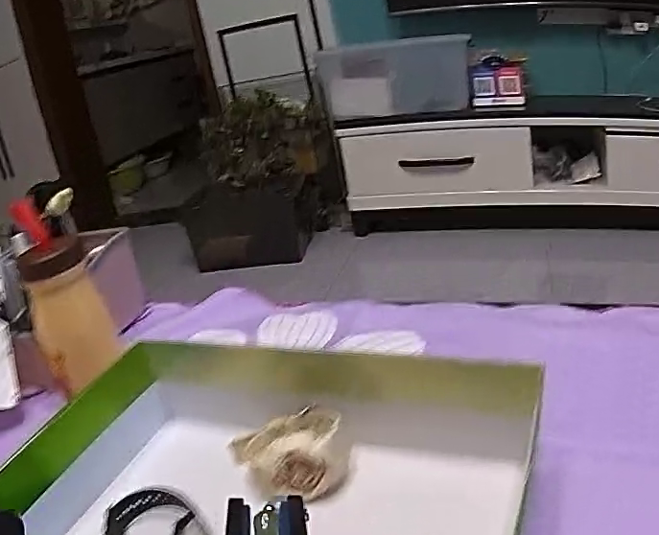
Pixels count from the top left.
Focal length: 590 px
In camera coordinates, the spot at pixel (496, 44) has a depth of 6.2 ft.
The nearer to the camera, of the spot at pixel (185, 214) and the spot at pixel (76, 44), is the spot at pixel (185, 214).
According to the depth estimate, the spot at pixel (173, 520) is 1.1 ft from the camera.
